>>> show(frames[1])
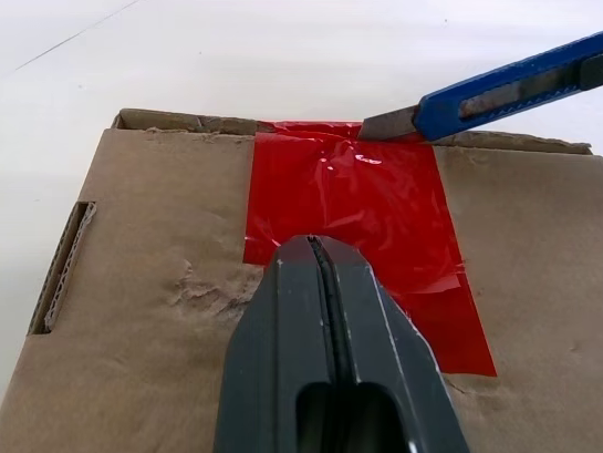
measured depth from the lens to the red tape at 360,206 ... 11.4 cm
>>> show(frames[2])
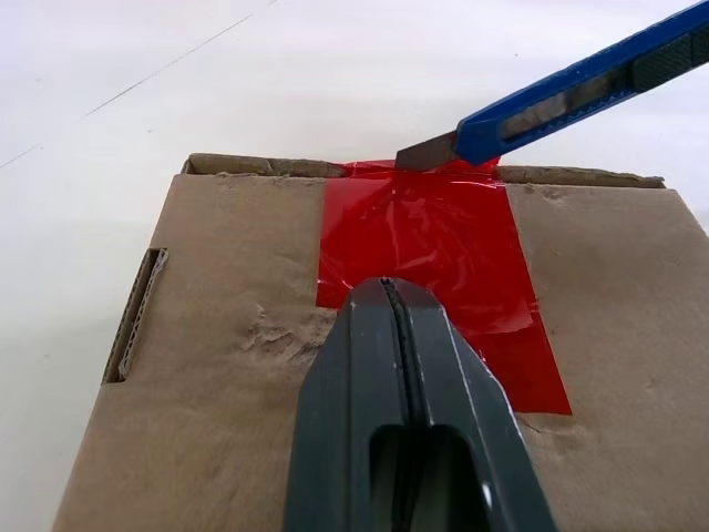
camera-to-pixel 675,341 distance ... 10.1 cm
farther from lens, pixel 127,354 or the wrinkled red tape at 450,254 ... the wrinkled red tape at 450,254
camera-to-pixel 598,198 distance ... 12.9 cm
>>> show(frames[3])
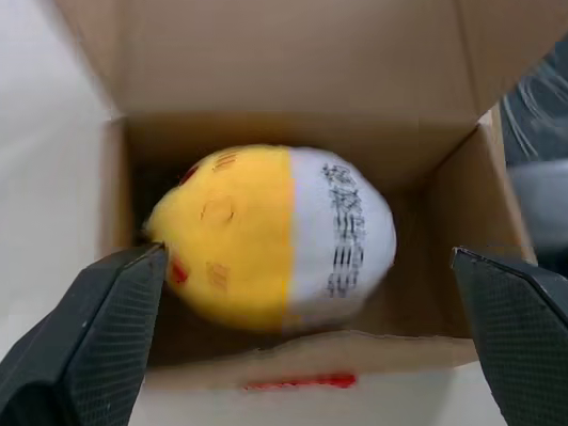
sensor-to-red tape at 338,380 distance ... 17.4 cm
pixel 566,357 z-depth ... 6.3 cm
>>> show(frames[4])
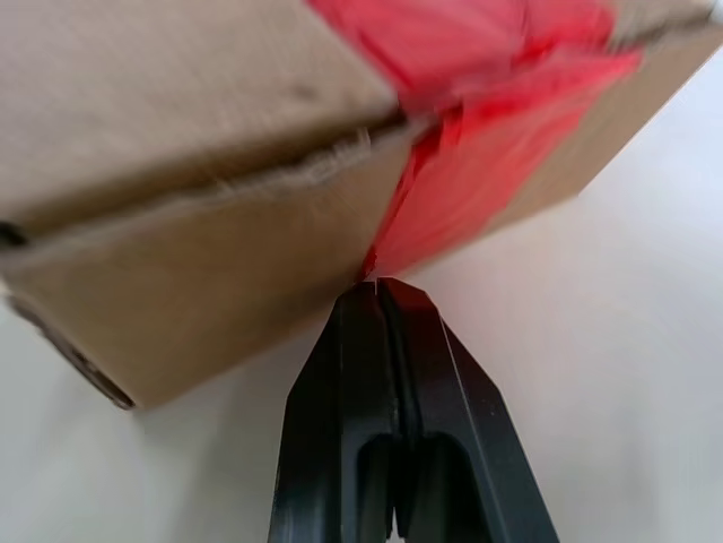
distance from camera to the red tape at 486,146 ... 7.1 cm
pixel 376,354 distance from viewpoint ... 6.4 cm
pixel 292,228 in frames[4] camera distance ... 6.1 cm
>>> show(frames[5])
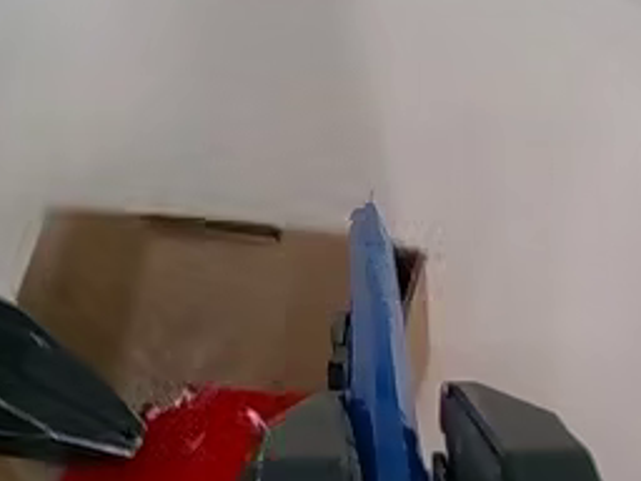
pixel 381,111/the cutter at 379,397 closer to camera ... the cutter at 379,397
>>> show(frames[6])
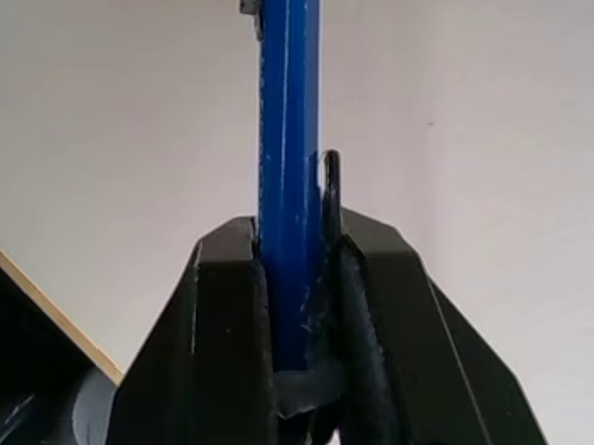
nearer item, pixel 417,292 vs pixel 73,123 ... pixel 417,292
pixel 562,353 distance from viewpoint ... 17.7 cm
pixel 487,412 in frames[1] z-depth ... 8.8 cm
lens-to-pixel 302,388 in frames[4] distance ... 6.2 cm
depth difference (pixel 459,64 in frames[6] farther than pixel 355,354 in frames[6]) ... 8.6 cm
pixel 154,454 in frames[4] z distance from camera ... 7.9 cm
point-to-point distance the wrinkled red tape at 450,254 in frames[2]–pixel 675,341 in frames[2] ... 5.7 cm
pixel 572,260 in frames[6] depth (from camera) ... 16.8 cm
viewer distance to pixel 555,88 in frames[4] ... 7.1 cm
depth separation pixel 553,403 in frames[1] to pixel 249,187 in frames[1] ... 2.2 cm
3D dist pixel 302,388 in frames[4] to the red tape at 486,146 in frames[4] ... 4.7 cm
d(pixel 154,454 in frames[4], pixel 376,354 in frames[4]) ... 4.7 cm
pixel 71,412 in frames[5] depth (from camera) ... 19.7 cm
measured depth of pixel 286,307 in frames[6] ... 8.1 cm
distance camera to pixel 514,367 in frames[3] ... 7.6 cm
